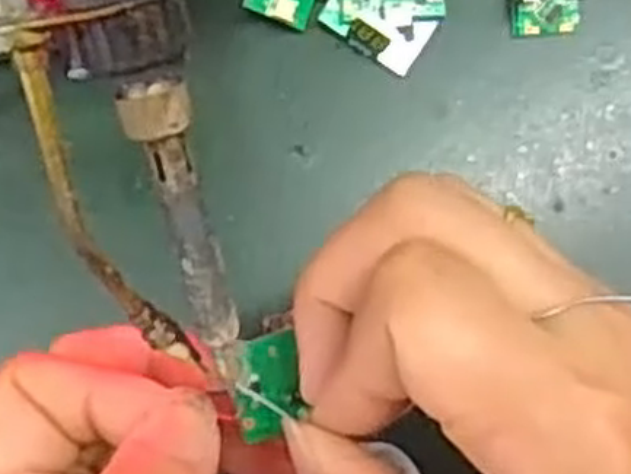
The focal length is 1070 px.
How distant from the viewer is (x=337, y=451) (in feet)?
0.664

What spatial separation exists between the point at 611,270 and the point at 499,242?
0.125 meters

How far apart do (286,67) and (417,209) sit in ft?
0.438

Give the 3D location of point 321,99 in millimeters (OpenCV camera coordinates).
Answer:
(2, -41, 318)

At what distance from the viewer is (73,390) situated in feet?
0.733

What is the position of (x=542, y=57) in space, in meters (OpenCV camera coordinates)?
(0.069, -0.054, 0.318)

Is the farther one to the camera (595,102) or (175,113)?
(595,102)

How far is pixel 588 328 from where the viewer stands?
190mm

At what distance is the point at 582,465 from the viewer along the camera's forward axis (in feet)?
0.586

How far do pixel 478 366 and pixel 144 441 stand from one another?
2.80 inches

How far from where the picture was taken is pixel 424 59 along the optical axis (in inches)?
12.46

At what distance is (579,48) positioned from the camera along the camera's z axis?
0.317 metres

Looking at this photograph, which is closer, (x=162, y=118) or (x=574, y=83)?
(x=162, y=118)

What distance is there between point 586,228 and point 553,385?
141 millimetres

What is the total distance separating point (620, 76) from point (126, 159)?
14.9cm

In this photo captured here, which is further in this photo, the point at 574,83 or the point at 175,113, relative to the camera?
the point at 574,83

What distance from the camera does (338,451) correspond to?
0.203 meters

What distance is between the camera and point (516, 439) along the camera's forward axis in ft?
0.589

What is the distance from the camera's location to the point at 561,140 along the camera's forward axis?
0.316 metres

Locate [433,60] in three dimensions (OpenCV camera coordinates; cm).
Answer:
(3.5, -5.3, 31.8)

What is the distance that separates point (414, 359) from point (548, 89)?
16.1cm
